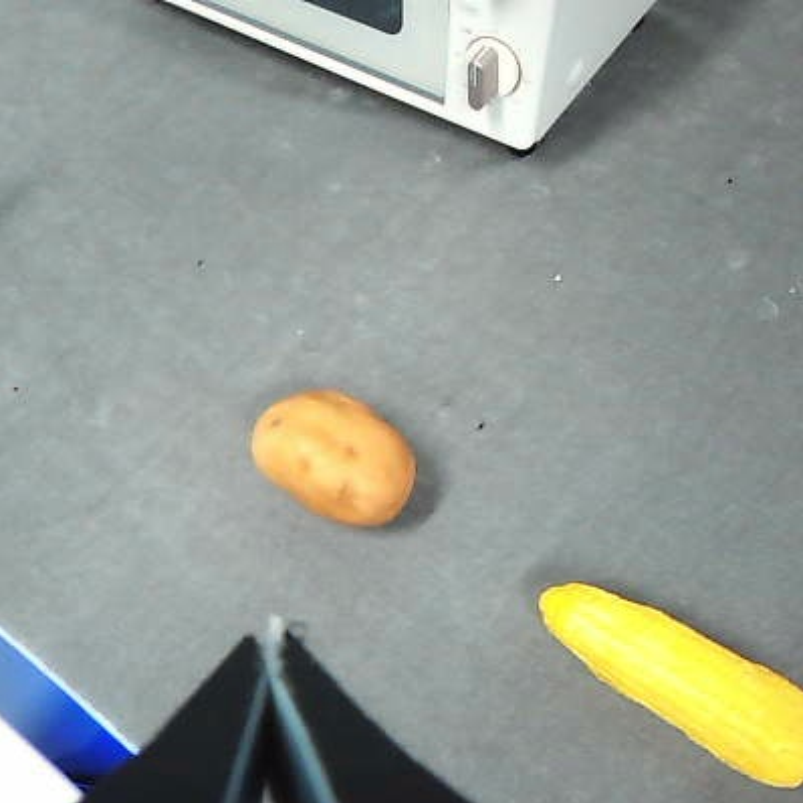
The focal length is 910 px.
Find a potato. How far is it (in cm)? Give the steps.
Position in the image: (333, 461)
Endpoints: (268, 406), (405, 506)
Span in pixels = √((405 - 268)² + (506 - 406)²) = 170 px
True span ≈ 9.0 cm
Distance = focal length · true span / span in pixels = 910 · 9.0 / 170 = 48.2 cm
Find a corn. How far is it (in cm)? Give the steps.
Position in the image: (686, 680)
Endpoints: (660, 719), (709, 637)
Span in pixels = √((709 - 660)² + (719 - 637)²) = 96 px
True span ≈ 4.3 cm
Distance = focal length · true span / span in pixels = 910 · 4.3 / 96 = 40.8 cm
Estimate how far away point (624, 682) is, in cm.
41.7
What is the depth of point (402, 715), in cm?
44.7
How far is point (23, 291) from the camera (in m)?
0.60
